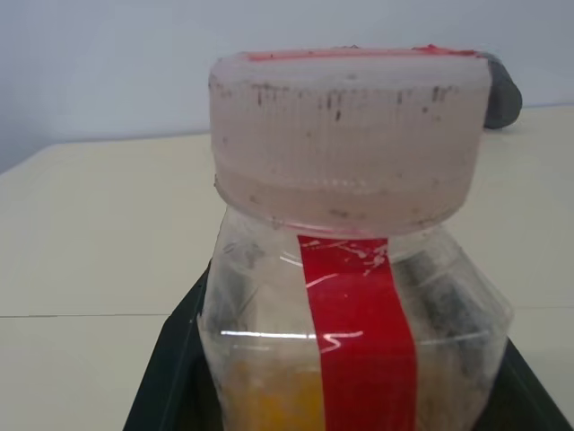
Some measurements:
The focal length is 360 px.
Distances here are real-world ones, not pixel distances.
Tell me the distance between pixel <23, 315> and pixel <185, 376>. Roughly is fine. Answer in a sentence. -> The distance from pixel <23, 315> to pixel <185, 376> is 267 mm.
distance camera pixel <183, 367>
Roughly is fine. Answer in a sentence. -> Along the camera's viewing axis, pixel <183, 367> is 61 mm out.
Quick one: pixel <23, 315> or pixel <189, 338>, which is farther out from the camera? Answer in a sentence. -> Comparing pixel <23, 315> and pixel <189, 338>, the more distant object is pixel <23, 315>.
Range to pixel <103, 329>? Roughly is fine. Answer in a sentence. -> The camera sees pixel <103, 329> at a depth of 236 mm.
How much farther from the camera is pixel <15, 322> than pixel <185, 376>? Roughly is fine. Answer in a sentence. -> In this image, pixel <15, 322> is behind pixel <185, 376> by roughly 191 mm.
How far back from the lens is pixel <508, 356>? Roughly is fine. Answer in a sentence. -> The distance from the camera to pixel <508, 356> is 66 mm.
